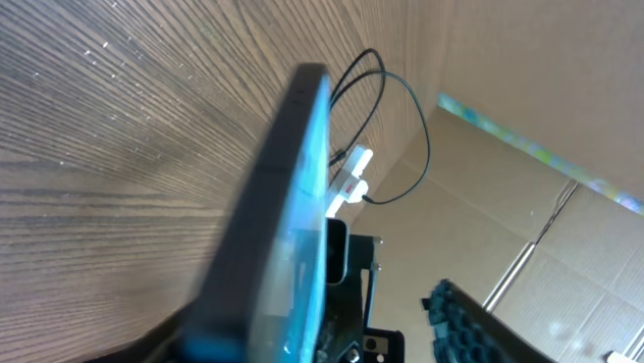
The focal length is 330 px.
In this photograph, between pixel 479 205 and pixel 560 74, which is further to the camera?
pixel 479 205

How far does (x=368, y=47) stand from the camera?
453mm

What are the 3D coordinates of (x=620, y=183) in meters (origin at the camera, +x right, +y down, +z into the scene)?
(0.744, 0.004, 0.818)

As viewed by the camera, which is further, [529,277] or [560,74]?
[529,277]

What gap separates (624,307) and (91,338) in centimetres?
113.4

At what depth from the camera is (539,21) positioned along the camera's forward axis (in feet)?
1.830

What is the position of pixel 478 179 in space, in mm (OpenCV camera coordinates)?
(466, -5, 983)

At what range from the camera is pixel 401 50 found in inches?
21.96

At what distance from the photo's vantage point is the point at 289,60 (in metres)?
0.336

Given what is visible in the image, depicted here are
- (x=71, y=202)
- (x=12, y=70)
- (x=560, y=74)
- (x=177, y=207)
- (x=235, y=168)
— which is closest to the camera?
(x=12, y=70)

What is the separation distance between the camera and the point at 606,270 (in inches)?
33.80

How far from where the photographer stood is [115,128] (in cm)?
22.7

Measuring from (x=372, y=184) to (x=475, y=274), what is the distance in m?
0.388

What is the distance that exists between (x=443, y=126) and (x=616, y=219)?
1.697 feet

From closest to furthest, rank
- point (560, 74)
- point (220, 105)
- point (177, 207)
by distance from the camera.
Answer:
1. point (220, 105)
2. point (177, 207)
3. point (560, 74)

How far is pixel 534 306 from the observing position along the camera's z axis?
34.70 inches

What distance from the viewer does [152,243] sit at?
0.326 meters

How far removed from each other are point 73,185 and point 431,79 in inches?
30.83

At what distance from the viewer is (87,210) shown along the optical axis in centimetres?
24.5

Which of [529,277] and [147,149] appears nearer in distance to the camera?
[147,149]

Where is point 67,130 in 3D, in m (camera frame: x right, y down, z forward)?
(-0.156, -0.032, 0.201)

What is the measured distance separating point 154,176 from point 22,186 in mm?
90

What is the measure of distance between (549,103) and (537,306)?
536 millimetres
